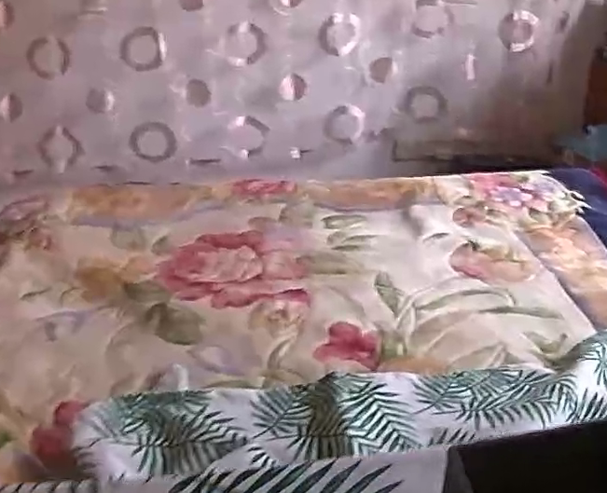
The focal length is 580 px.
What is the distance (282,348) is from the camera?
2.555 ft

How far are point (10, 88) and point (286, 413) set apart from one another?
166.3cm

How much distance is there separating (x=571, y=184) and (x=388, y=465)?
1.224 meters

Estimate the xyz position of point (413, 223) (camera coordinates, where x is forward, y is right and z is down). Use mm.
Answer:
(1135, 218, -48)

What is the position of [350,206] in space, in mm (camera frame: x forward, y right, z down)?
(1216, 97, -85)

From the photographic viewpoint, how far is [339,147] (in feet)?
6.593

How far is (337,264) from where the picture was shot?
99.6 centimetres

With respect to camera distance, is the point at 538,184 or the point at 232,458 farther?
the point at 538,184

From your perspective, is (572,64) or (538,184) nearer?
(538,184)

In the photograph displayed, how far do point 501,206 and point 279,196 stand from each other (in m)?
0.481

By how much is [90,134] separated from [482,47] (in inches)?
53.68

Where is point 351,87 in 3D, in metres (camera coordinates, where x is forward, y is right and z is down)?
(1.912, 0.145, -0.548)

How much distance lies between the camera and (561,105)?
1.976m

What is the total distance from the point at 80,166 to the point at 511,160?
1.529 m

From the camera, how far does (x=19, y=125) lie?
180.2 cm

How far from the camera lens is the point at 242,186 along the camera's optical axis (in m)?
1.288

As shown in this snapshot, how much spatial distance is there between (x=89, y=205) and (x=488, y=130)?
1.422m

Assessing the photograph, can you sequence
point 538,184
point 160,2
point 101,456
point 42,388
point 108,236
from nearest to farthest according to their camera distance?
point 101,456
point 42,388
point 108,236
point 538,184
point 160,2

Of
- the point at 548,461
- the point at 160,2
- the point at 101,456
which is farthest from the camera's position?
the point at 160,2

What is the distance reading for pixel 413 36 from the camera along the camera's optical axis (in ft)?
6.053

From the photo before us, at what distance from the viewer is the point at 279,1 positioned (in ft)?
5.739

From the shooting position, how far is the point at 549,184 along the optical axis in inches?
50.36

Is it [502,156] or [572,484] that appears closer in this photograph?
[572,484]
